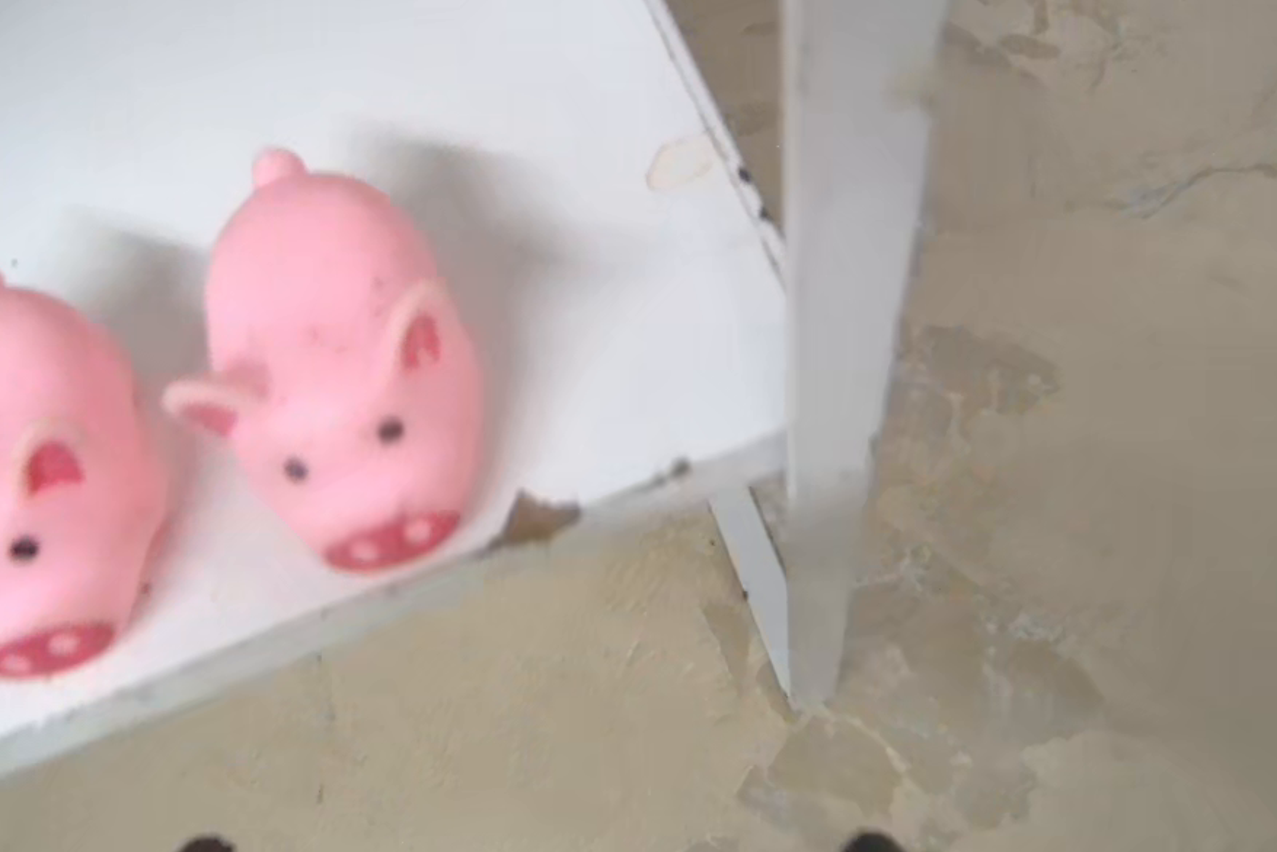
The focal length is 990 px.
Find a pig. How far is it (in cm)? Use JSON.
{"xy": [344, 391], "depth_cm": 10.8}
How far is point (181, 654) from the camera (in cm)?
12.5
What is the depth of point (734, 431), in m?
0.122
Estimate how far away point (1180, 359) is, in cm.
27.7
